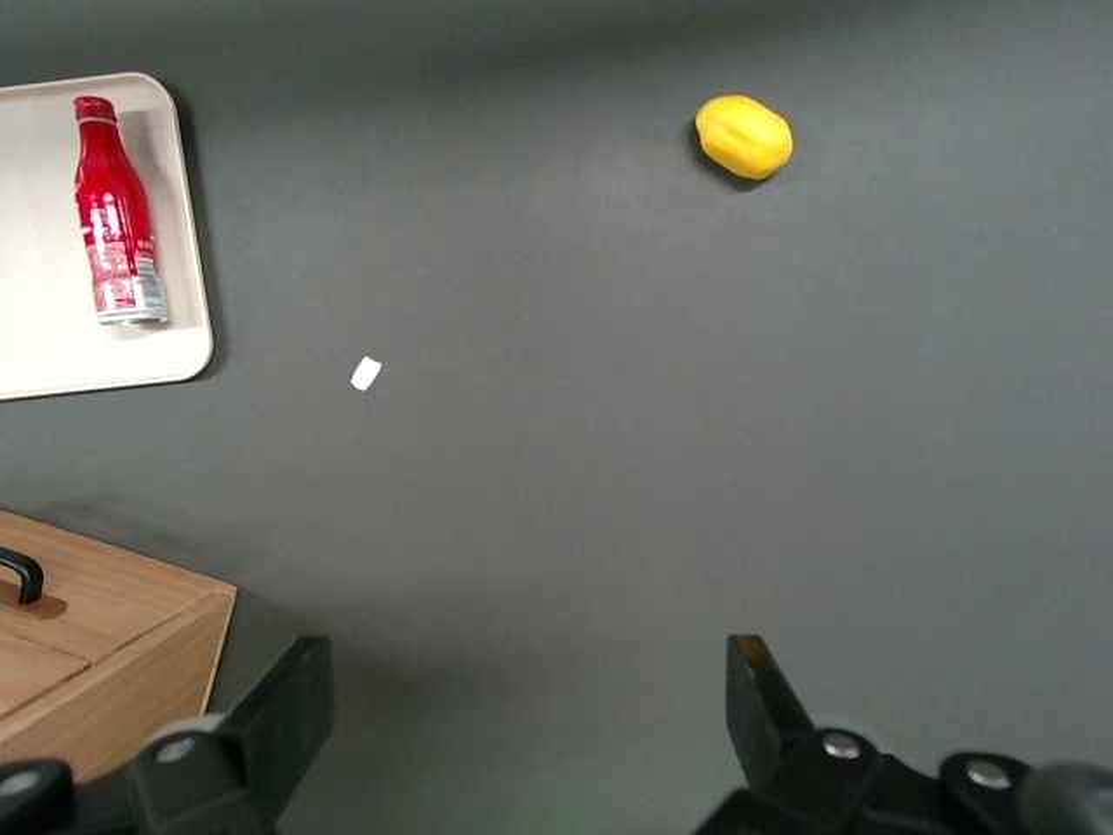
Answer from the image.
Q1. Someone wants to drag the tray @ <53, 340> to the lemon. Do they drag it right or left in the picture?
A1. right

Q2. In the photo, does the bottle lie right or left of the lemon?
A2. left

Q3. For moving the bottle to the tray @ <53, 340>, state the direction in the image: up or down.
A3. down

